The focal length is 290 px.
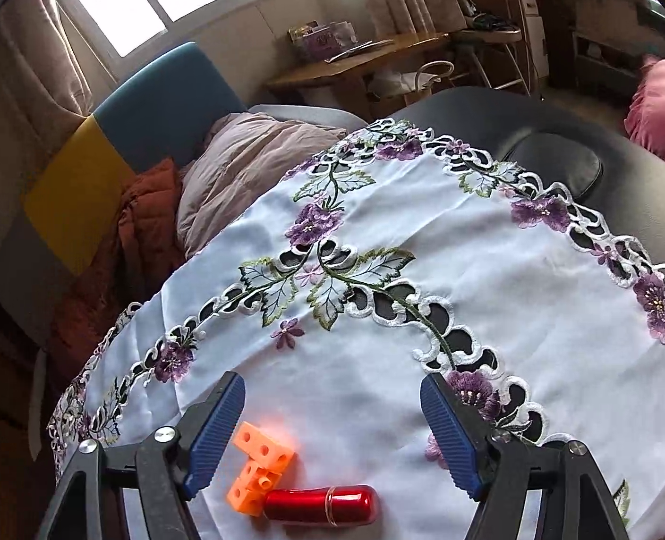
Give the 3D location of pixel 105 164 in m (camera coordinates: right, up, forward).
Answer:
(-0.644, 0.321, 0.602)

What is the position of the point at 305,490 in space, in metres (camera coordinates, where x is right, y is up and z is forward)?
(-0.017, -0.137, 0.143)

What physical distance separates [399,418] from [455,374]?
45 millimetres

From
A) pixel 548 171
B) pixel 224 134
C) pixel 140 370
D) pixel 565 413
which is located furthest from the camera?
pixel 224 134

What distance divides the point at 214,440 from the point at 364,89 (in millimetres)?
947

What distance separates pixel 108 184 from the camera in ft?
2.054

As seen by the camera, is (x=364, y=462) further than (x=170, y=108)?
No

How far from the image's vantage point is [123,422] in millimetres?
236

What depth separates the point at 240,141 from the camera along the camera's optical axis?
49.1 cm

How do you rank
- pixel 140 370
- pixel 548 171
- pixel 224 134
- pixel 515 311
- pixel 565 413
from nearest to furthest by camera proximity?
1. pixel 565 413
2. pixel 515 311
3. pixel 548 171
4. pixel 140 370
5. pixel 224 134

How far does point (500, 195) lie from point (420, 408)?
0.203 meters

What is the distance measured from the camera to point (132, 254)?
1.598 ft

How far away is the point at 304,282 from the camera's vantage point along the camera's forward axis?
0.851ft

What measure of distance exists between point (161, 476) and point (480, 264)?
8.90 inches

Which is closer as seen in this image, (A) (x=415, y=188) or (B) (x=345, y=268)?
(B) (x=345, y=268)

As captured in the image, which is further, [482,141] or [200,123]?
[200,123]

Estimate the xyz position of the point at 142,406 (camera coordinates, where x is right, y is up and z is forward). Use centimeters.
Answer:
(-20.8, -14.3, 24.1)

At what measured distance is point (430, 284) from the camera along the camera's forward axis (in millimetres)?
210

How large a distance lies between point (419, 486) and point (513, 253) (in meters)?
0.179

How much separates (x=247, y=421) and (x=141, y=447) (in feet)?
0.507

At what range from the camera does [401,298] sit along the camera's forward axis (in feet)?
0.698

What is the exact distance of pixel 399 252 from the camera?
23.7 centimetres

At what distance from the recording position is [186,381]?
240mm
